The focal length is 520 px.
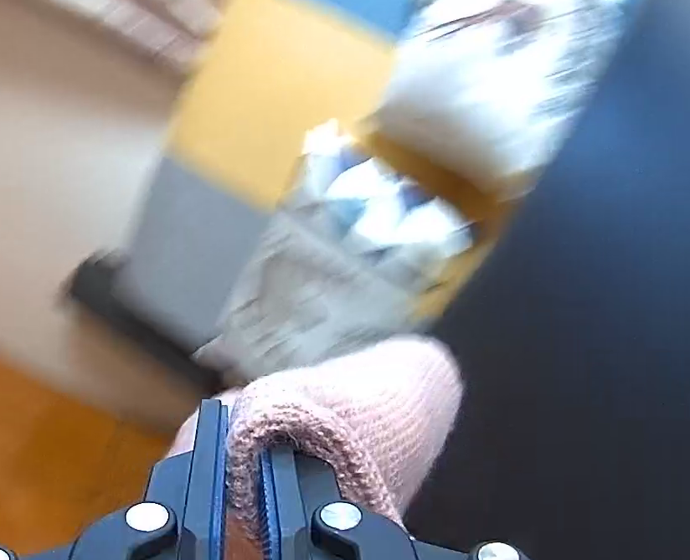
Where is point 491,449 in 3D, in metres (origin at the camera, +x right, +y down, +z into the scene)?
(0.101, 0.109, 0.319)

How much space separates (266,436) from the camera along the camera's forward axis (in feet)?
0.313

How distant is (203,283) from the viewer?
3.353 ft

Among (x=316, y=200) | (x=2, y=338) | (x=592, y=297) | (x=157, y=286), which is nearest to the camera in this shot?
(x=592, y=297)

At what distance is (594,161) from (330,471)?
331mm

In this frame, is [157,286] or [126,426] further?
[126,426]

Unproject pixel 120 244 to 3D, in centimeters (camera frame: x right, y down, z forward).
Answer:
(-57.0, -9.1, 122.2)

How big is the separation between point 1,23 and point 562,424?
132.5cm

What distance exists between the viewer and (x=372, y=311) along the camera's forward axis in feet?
2.810

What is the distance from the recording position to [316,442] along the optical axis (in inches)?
3.76

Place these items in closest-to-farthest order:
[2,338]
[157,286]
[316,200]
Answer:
[316,200] → [157,286] → [2,338]

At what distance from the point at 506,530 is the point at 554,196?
238mm

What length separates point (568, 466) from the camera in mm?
257

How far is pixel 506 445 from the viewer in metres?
0.309

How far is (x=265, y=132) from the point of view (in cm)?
90.0

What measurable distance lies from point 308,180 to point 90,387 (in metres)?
1.038

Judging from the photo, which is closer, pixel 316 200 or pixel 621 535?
pixel 621 535

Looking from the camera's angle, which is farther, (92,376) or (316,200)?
(92,376)

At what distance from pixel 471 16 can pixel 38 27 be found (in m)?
0.959

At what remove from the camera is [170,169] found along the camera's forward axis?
95.7cm

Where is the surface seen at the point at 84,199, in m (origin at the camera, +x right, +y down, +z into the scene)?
(-0.643, -0.205, 1.158)

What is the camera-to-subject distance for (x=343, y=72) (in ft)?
2.778

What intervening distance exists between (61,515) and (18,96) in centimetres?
106.9
